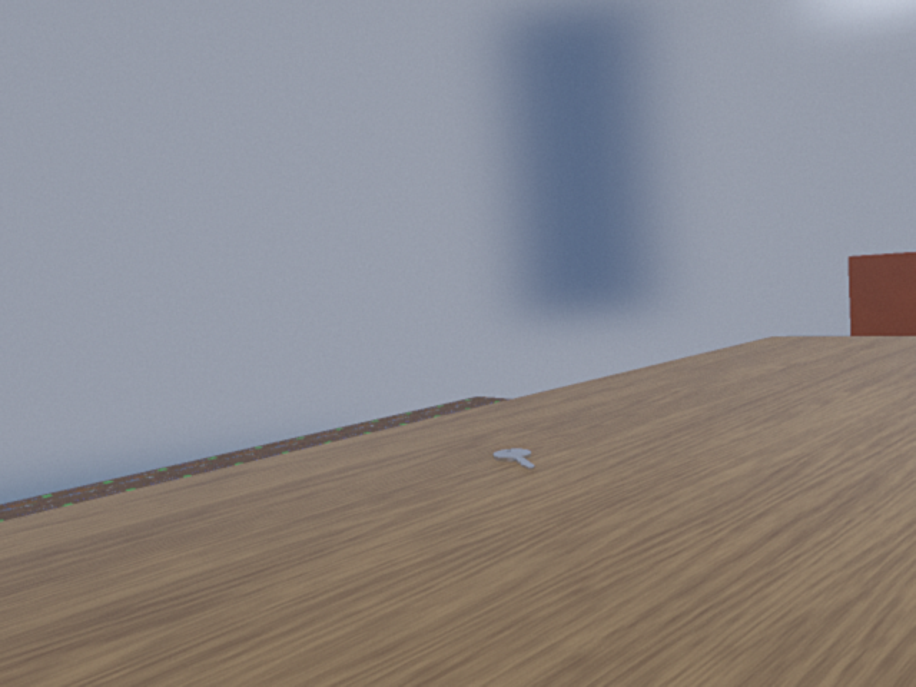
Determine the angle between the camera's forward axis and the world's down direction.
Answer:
85°
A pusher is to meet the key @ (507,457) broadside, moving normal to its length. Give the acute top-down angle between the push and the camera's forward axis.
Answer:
61°
